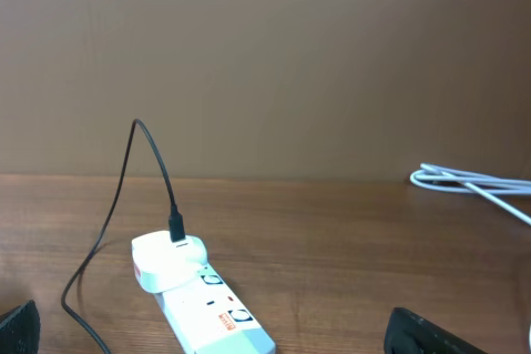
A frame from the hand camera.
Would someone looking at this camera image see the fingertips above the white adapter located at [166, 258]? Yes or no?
No

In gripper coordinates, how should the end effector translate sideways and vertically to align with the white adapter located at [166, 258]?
Left: 1.7 inches and down: 4.9 inches

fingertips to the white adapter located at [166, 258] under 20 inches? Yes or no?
Yes

